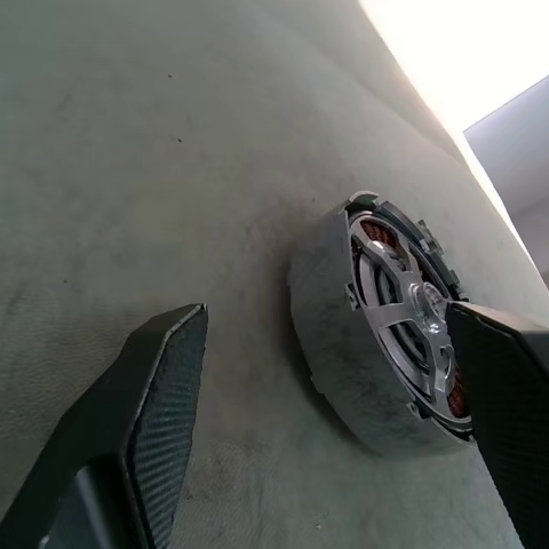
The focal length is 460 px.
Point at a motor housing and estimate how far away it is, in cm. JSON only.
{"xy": [319, 334], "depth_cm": 13.5}
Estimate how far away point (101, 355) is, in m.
0.094
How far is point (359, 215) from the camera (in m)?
0.173
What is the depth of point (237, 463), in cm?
10.5
